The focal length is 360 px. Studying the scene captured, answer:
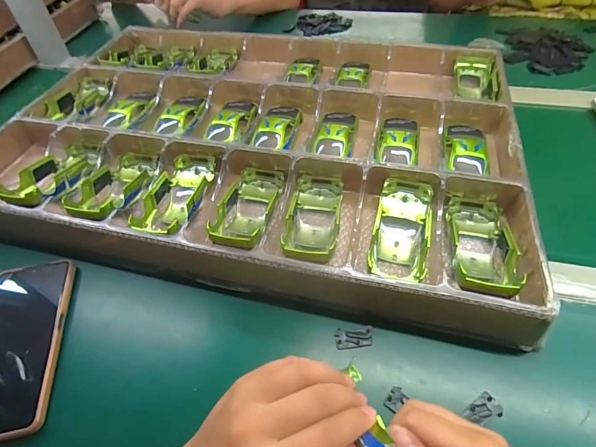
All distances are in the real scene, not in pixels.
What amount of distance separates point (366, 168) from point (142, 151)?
0.977 feet

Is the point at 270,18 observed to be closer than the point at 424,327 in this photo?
No

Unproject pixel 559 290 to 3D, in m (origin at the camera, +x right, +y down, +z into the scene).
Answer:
(0.251, 0.064, 0.355)

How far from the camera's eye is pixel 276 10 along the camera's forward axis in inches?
32.38

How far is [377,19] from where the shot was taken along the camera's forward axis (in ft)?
2.521

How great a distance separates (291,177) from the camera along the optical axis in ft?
1.338

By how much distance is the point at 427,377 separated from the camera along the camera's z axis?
0.305 m

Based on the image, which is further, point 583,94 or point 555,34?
point 555,34

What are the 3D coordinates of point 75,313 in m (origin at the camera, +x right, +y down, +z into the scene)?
(-0.220, 0.088, 0.353)

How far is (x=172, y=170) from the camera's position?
0.447m

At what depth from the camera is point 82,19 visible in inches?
31.14

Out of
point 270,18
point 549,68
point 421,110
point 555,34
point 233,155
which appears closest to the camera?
point 233,155

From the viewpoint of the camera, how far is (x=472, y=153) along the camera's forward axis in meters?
0.425

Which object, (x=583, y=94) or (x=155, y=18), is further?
(x=155, y=18)

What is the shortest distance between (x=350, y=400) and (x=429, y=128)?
0.400 m

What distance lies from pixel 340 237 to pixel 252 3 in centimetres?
59.5

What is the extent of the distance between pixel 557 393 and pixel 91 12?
105.1 centimetres

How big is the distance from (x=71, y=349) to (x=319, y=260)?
0.245 metres

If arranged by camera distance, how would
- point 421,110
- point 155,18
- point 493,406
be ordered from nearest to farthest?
1. point 493,406
2. point 421,110
3. point 155,18

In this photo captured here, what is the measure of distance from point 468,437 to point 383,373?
0.418 ft

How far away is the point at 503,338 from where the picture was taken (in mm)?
308

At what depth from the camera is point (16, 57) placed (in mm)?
651

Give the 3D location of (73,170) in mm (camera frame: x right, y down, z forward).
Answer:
(-277, -65, 439)
